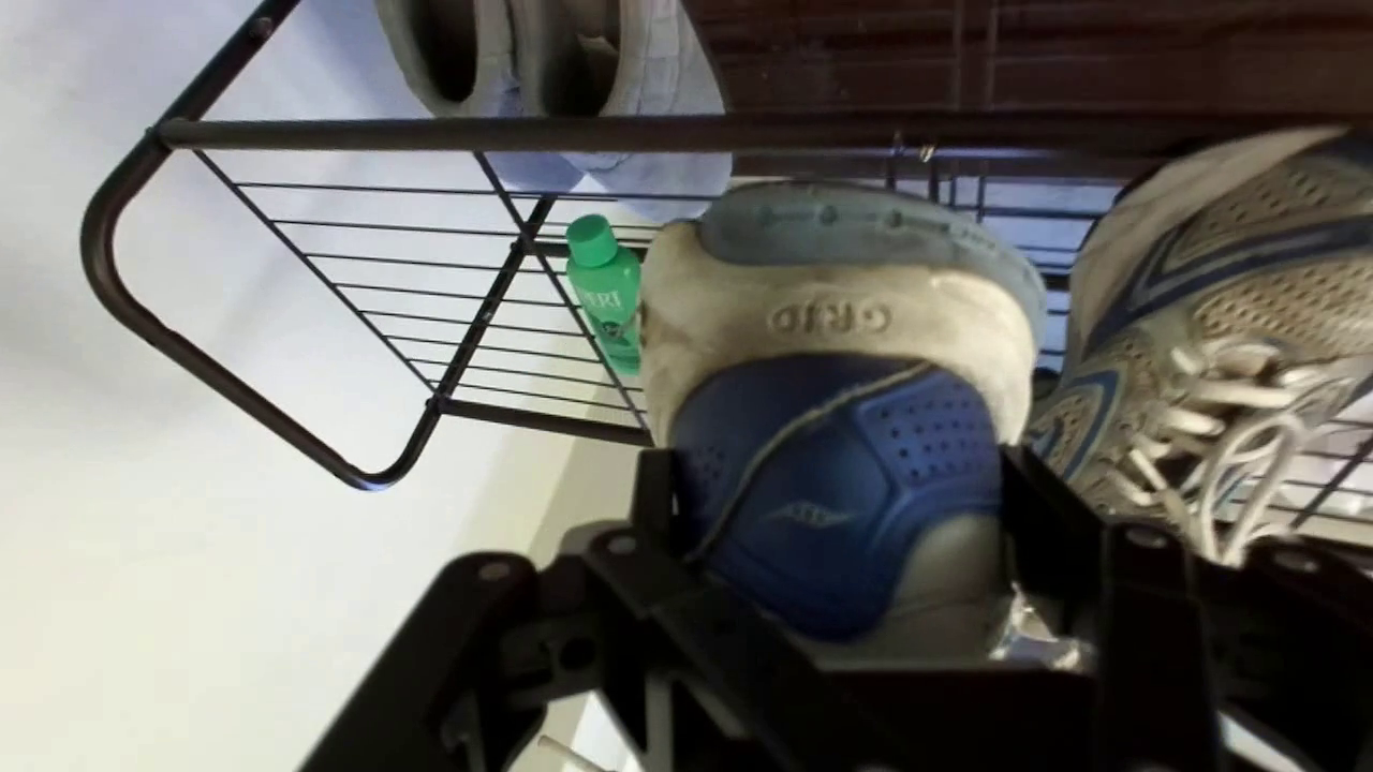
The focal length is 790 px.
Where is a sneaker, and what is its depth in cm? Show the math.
Pixel: (841, 309)
Endpoints: (646, 393), (998, 444)
Apparent span = √((998 - 646)² + (444 - 393)²) = 356 px
True span ≈ 6.8 cm
Distance = focal length × true span / apparent span = 790 × 6.8 / 356 = 15.1 cm
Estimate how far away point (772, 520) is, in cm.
13.1
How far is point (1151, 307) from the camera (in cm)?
26.0
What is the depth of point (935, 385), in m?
0.139
